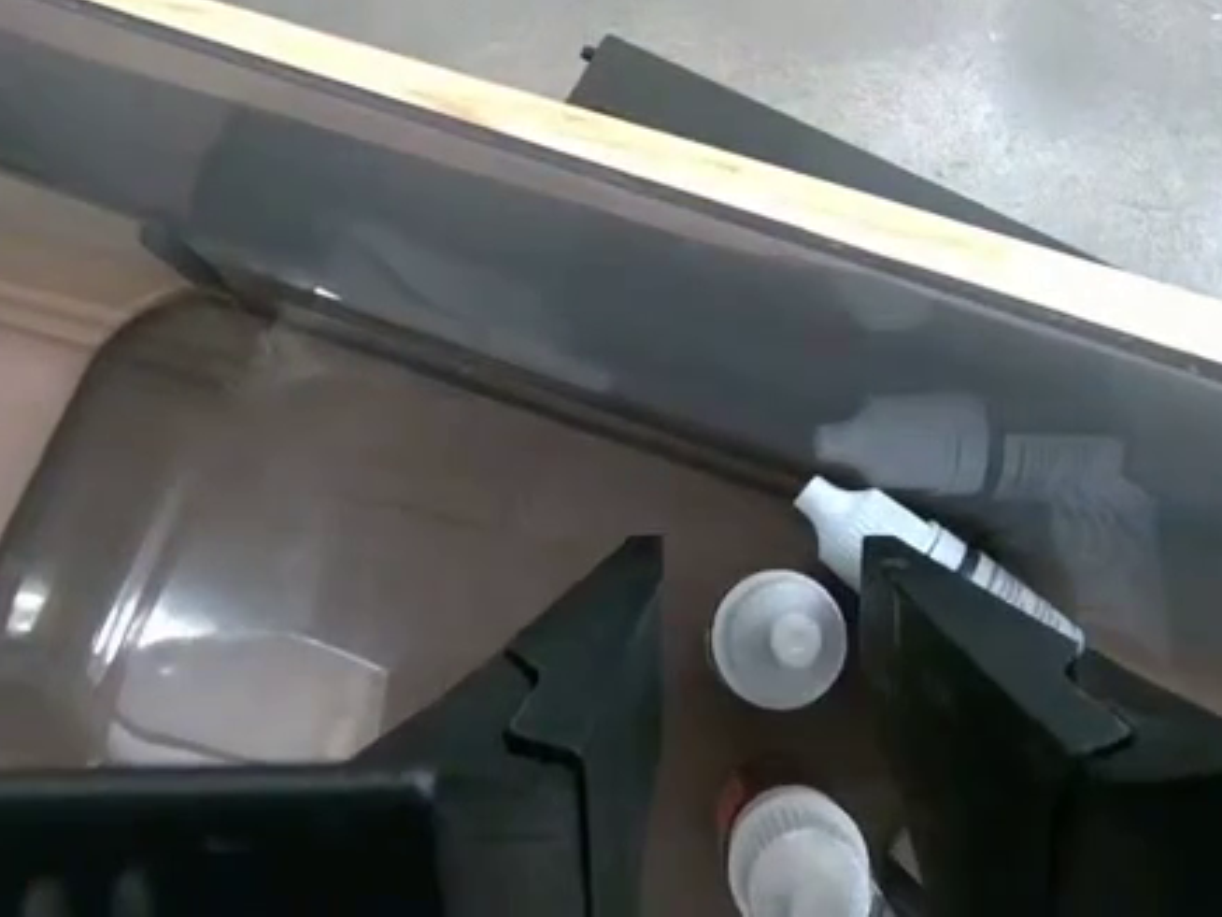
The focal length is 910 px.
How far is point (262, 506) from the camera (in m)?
0.156
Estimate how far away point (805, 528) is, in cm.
15.5
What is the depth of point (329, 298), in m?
0.162
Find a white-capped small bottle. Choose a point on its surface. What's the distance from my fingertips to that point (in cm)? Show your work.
Where the fingertips would meet: at (772, 573), depth ~ 10.9 cm
White-capped small bottle: at (777, 637), depth ~ 11.1 cm
Forward = object depth - fingertip depth = 11.1 - 10.9 = 0.2 cm
Right of the fingertips ~ 0.1 cm
Down from the fingertips ~ 0.8 cm
Total distance = sqrt(forward**2 + right**2 + down**2) = sqrt(0.2**2 + 0.1**2 + 0.8**2) = 0.8 cm
